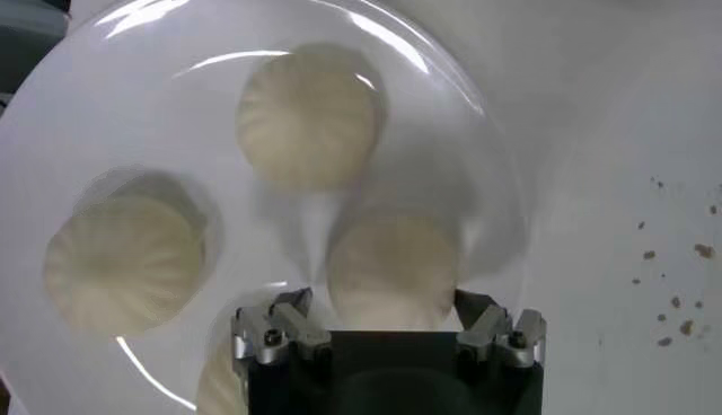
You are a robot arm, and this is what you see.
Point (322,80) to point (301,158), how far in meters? 0.043
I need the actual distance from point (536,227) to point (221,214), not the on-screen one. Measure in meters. 0.210
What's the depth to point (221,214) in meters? 0.234
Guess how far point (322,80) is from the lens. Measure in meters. 0.198
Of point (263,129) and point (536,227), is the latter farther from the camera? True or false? true
